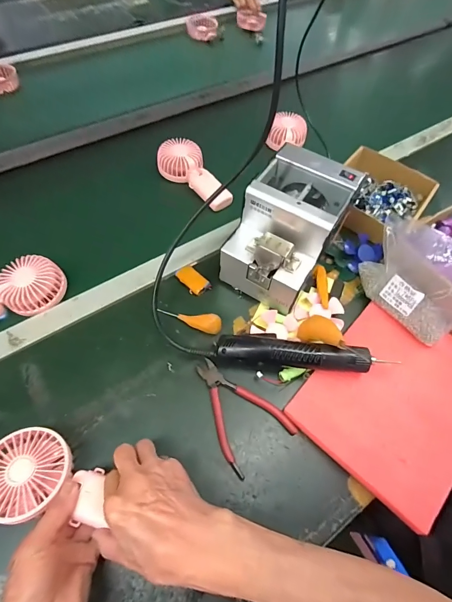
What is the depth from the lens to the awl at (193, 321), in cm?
47.9
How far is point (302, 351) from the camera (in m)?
0.418
